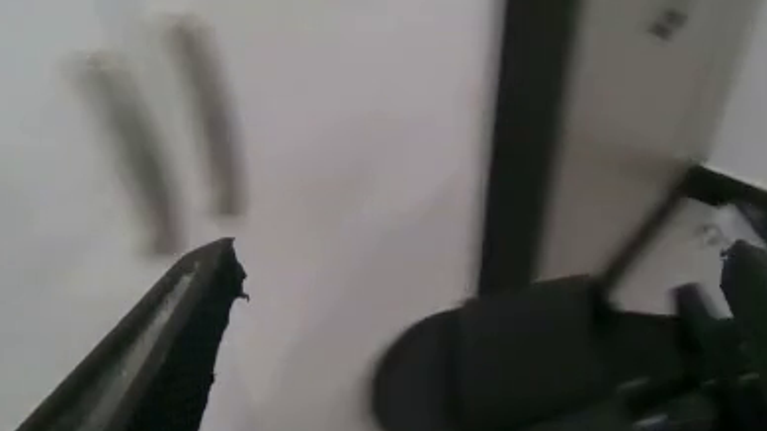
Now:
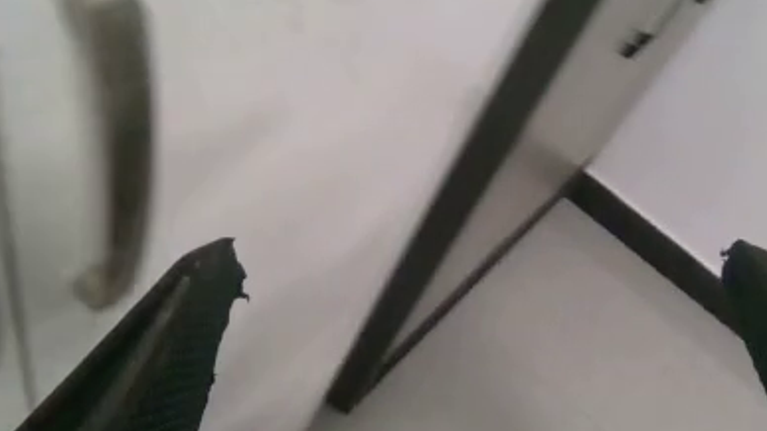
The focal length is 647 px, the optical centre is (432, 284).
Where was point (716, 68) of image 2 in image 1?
out of view
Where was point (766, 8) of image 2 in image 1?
out of view
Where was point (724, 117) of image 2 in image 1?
out of view
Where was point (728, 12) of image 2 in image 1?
out of view
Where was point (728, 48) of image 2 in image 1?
out of view
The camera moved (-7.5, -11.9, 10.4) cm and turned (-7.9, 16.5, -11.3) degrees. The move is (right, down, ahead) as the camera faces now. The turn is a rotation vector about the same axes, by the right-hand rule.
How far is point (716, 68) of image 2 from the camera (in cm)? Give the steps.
In image 1: out of view, so can't triangulate
Depth by eye ≈ 87.5 cm
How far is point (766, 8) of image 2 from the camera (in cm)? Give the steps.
In image 1: out of view, so can't triangulate
Depth by eye ≈ 80.9 cm
